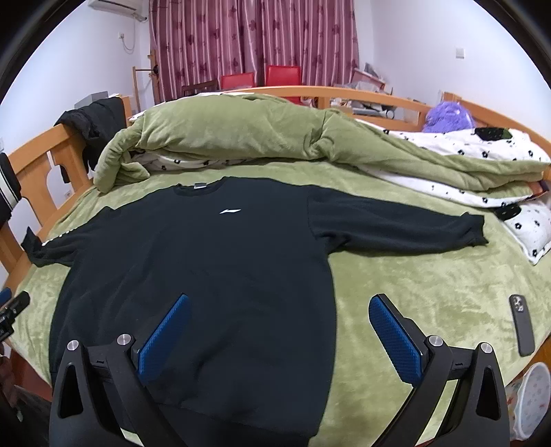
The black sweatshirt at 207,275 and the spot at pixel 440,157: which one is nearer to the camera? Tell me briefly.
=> Closer: the black sweatshirt at 207,275
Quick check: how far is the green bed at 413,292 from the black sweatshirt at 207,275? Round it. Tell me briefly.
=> About 34 cm.
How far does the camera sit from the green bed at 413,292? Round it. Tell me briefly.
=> 28 cm from the camera.
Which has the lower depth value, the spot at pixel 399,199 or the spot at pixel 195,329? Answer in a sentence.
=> That would be the spot at pixel 195,329.
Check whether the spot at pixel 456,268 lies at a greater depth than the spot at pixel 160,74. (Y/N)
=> N
